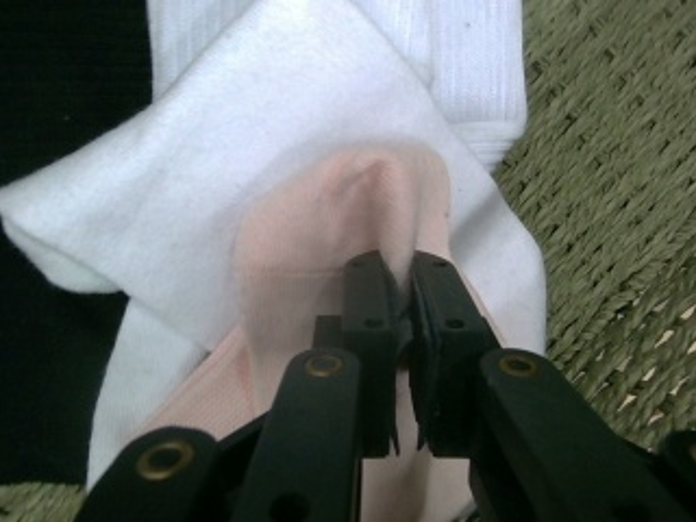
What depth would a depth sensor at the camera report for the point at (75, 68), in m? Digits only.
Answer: 0.114
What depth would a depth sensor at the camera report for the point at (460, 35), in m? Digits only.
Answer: 0.132
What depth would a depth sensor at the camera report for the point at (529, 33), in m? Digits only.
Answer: 0.146
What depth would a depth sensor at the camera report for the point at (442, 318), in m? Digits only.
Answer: 0.081
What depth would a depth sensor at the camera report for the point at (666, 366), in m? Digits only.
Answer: 0.131
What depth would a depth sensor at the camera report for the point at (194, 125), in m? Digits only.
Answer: 0.099
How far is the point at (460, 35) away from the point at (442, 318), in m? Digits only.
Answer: 0.091
